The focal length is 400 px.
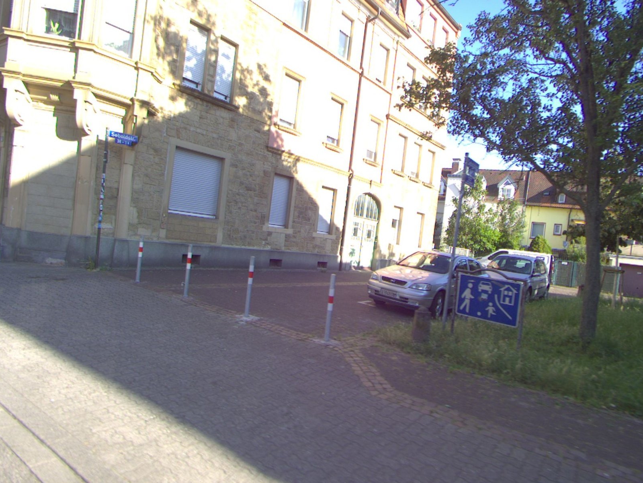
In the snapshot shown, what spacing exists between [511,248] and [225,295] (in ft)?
76.8

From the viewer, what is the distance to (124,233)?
10537 millimetres

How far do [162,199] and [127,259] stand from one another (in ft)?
5.93

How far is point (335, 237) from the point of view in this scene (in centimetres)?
1649

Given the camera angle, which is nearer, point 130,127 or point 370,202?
point 130,127

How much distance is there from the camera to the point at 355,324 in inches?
296

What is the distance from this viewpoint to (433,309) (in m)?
8.34

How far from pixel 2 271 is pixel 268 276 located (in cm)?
630

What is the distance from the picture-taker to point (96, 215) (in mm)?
10066

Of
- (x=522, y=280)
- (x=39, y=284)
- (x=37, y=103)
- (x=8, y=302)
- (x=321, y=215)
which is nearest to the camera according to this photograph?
(x=8, y=302)

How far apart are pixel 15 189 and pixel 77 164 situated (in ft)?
4.71

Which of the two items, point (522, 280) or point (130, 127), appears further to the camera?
point (522, 280)

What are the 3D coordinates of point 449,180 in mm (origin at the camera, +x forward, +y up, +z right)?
(33692, 5065, 11068)

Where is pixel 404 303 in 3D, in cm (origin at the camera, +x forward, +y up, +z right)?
(833, -128, 176)

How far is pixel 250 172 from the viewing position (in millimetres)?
13190

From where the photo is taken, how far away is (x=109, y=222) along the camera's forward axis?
10304mm

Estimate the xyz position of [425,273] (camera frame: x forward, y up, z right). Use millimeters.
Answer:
(9054, -717, 2427)

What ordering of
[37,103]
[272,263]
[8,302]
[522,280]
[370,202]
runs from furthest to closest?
[370,202]
[272,263]
[522,280]
[37,103]
[8,302]

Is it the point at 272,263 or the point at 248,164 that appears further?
the point at 272,263

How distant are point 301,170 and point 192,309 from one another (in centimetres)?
851

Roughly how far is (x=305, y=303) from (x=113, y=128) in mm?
6319

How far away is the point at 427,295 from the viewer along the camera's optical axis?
8.19 meters

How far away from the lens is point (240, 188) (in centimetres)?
1296
